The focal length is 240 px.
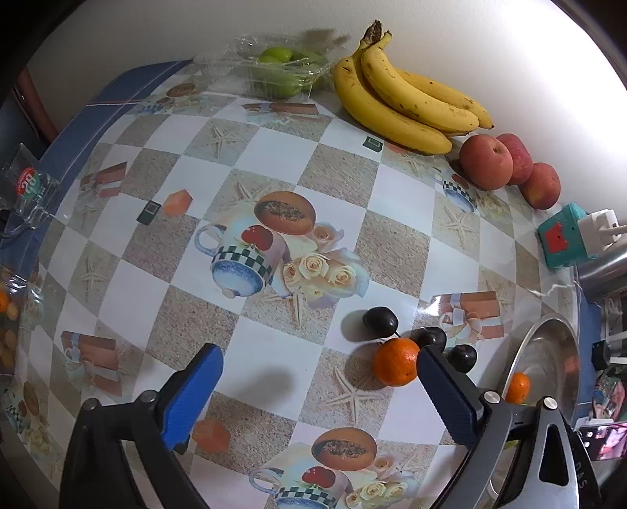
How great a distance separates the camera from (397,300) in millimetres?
186

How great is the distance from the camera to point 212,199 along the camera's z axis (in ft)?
0.626

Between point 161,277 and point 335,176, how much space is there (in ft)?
0.580

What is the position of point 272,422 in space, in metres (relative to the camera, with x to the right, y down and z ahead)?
(-0.032, 0.107, 0.149)

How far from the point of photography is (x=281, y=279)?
0.180m

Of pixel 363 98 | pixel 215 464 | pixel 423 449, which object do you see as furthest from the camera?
pixel 363 98

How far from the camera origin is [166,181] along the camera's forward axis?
19.0 centimetres

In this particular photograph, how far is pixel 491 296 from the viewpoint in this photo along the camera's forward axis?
19.9 cm

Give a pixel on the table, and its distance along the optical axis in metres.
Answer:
(274, 148), 0.211 metres

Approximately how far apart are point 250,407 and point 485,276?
245mm

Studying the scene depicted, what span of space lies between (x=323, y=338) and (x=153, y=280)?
146 millimetres

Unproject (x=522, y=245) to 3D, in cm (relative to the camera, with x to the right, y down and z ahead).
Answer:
(26.6, -4.0, 22.6)

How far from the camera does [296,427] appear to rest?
0.492 ft

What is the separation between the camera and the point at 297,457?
0.467 feet

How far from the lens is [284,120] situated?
0.225 metres

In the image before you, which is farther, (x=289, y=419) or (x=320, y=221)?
(x=320, y=221)

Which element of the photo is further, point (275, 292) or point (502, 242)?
point (502, 242)

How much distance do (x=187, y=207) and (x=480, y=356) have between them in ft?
1.000

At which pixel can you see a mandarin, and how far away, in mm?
[395,362], 145 mm
